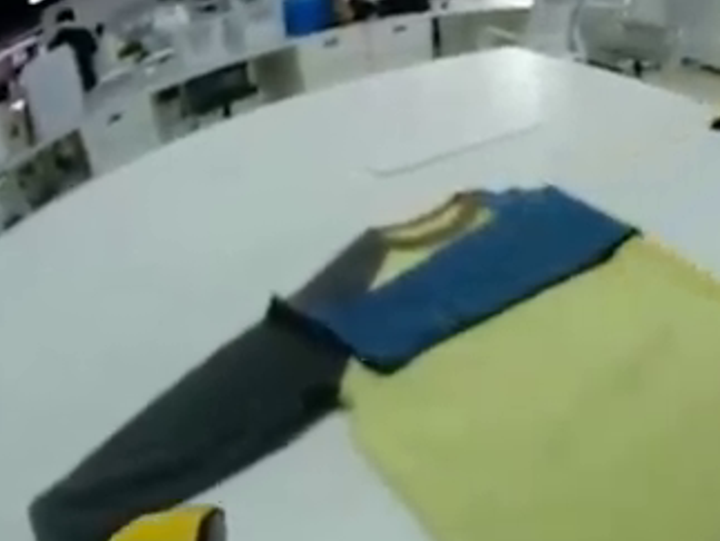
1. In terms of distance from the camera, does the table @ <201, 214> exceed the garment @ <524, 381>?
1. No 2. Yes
2
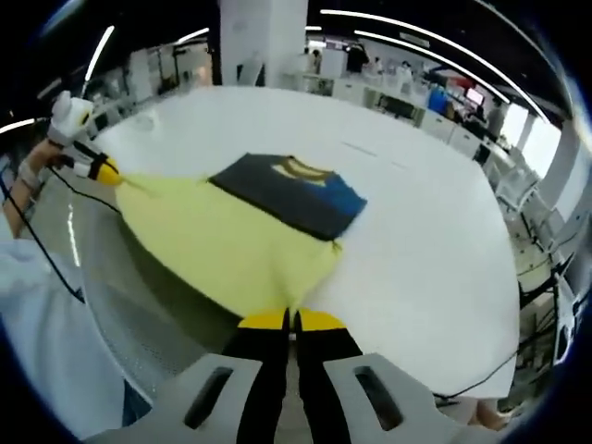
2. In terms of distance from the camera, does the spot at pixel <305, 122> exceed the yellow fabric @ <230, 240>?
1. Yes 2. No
1
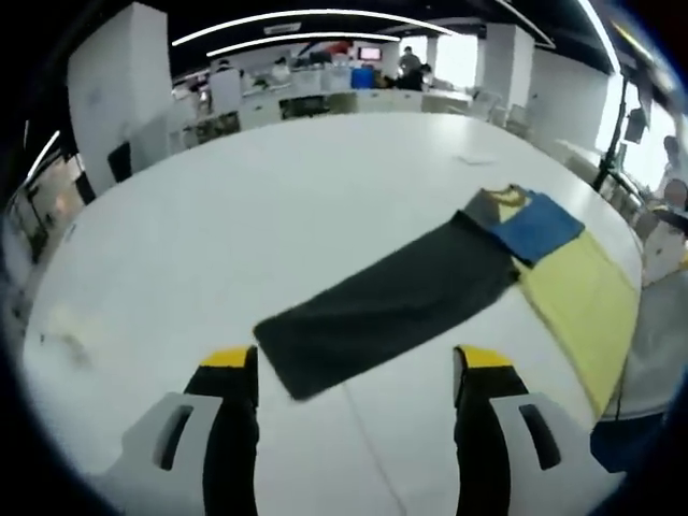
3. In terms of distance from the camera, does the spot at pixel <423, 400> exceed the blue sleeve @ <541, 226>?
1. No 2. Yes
1
